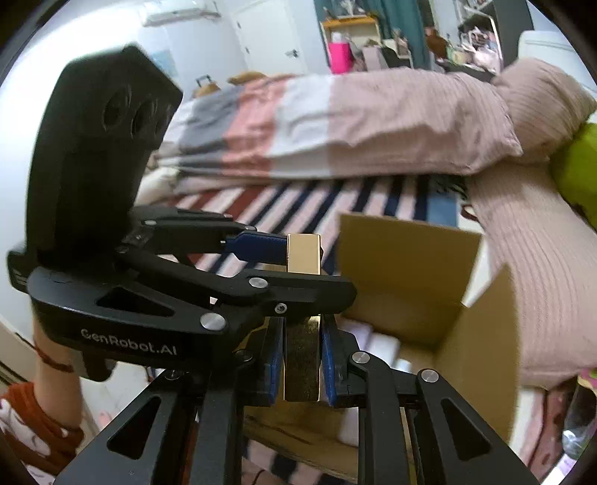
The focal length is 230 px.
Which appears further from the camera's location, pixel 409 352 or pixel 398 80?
pixel 398 80

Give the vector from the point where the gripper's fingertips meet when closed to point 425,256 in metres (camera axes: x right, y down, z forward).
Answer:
(0.106, -0.035, 0.043)

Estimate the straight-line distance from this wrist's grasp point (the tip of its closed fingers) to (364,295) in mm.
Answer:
121

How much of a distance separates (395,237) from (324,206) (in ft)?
1.071

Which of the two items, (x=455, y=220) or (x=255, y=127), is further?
(x=255, y=127)

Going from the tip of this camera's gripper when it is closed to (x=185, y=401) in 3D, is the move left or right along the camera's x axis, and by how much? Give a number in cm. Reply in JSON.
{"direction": "left", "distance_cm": 3.8}

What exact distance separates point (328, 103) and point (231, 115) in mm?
316

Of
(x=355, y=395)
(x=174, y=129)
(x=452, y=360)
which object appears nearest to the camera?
(x=355, y=395)

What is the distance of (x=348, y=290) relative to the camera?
0.099m

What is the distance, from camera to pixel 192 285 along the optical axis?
0.239 ft

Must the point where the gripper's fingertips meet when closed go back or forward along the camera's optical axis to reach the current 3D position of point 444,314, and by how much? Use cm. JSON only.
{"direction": "forward", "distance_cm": 5.9}

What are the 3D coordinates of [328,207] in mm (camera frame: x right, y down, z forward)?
(65, -103, 487)

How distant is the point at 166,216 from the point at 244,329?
92 mm

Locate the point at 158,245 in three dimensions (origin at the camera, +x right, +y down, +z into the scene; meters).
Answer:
(-0.073, -0.005, 0.104)

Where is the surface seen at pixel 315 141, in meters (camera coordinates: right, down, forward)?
(0.038, -0.256, 0.478)

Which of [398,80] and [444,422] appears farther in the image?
[398,80]

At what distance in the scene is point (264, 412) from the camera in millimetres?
232

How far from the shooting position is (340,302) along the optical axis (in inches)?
3.83

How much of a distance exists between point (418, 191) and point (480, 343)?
41.9 centimetres

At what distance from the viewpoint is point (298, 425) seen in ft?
0.705

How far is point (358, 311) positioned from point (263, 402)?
210 millimetres

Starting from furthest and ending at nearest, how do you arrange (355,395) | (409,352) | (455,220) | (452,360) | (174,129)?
(174,129) > (455,220) > (409,352) > (452,360) > (355,395)

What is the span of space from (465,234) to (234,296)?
17.3 cm

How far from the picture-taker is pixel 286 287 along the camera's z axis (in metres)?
0.088

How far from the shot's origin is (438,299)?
7.20 inches

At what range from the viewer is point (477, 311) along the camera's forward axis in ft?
0.471

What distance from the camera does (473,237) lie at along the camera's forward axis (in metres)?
0.144
